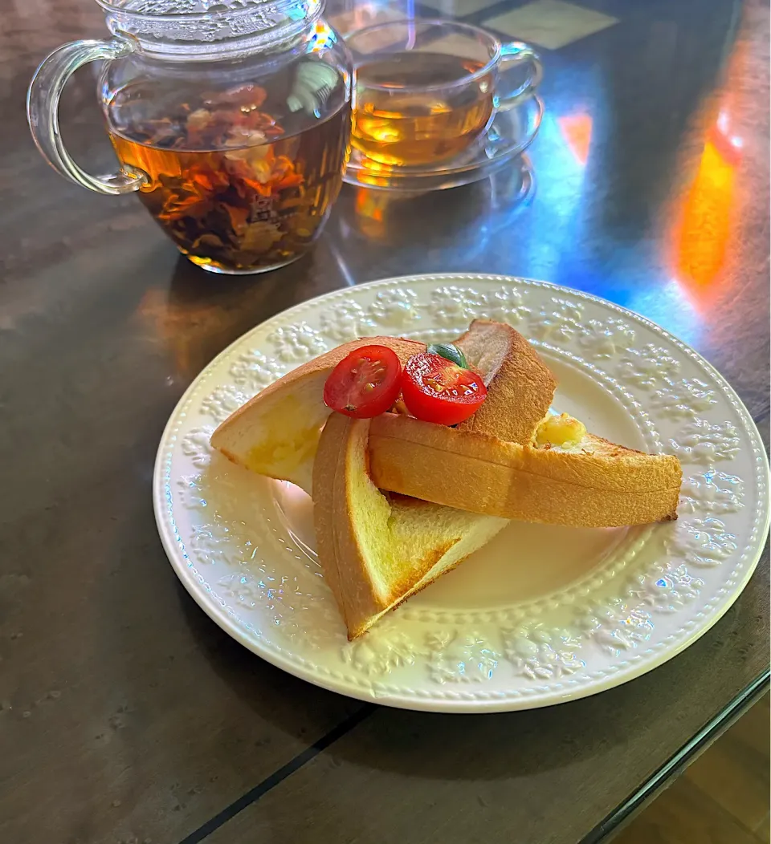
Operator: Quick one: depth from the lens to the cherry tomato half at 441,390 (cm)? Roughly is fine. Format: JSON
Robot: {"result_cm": 43}
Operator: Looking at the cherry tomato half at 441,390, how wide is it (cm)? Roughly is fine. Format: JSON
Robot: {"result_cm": 3}
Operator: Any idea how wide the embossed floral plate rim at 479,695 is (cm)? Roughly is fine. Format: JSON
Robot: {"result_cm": 21}
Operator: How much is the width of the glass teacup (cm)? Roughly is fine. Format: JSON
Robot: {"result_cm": 10}
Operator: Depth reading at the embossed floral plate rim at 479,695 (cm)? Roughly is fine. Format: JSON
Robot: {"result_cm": 39}
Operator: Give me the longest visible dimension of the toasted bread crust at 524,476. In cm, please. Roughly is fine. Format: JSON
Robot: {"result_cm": 11}
